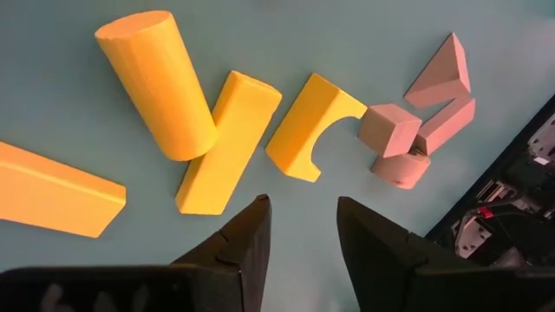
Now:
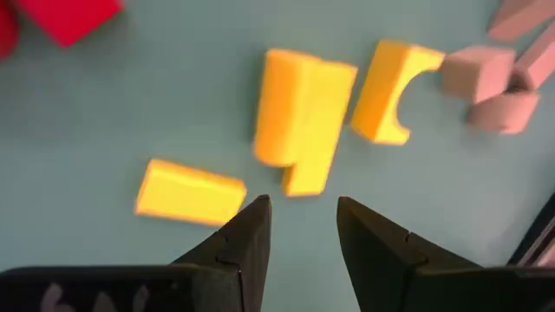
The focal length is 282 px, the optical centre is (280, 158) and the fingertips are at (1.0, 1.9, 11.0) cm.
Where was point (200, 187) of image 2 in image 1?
[65, 187]
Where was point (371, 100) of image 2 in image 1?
[291, 132]
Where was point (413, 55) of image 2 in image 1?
[341, 99]
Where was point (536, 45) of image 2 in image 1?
[435, 118]
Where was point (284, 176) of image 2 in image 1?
[180, 189]
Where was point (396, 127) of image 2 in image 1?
[310, 165]
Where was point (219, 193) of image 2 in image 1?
[91, 198]
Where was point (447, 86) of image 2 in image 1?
[364, 135]
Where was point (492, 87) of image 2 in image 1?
[400, 146]
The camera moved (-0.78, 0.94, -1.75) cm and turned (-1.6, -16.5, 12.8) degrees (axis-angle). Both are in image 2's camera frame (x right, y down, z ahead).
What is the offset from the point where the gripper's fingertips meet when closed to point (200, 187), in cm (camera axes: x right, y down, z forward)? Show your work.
Match in image 1: (65, 187)
Lens distortion: small, but the shift is too small to rely on once the turn is undone
Depth: about 16.9 cm
Right of the camera = (x - centre x) * depth / focal length = (200 - 280) * 16.9 / 282 = -4.8 cm
Down from the camera = (y - centre y) * depth / focal length = (187 - 158) * 16.9 / 282 = 1.7 cm
From the fingertips = (right, down, depth) - fingertips = (-4.8, 1.7, 16.9) - (1.0, 1.9, 11.0) = (-5.8, -0.2, 5.9) cm
Would the fingertips close on that exact spot? no
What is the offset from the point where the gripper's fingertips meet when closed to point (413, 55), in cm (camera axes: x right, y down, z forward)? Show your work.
Match in image 1: (341, 99)
Lens distortion: small
Corrected for the turn = (341, 99) rotated by (1.6, 16.5, -12.8) degrees = (416, 61)
Parallax in y = 61 - 55 = 6 px, too small to triangulate
Depth: about 15.8 cm
Right of the camera = (x - centre x) * depth / focal length = (413 - 280) * 15.8 / 282 = 7.5 cm
Down from the camera = (y - centre y) * depth / focal length = (55 - 158) * 15.8 / 282 = -5.8 cm
From the fingertips = (right, down, depth) - fingertips = (7.5, -5.8, 15.8) - (1.0, 1.9, 11.0) = (6.5, -7.7, 4.8) cm
Would the fingertips close on that exact spot? no
